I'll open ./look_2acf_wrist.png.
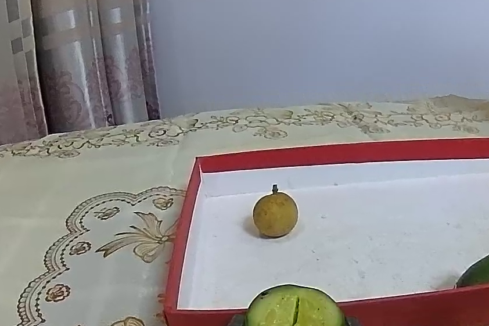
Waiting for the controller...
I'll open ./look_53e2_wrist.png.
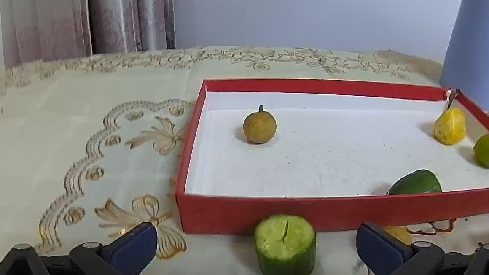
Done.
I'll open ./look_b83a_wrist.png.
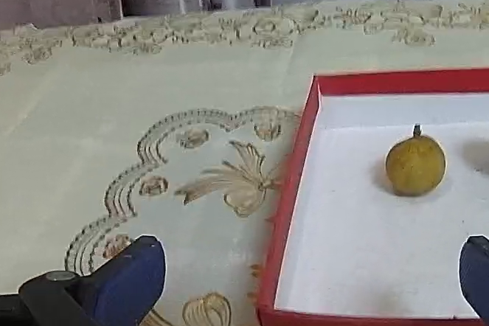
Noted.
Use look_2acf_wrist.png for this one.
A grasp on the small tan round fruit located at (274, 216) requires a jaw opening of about 0.031 m.
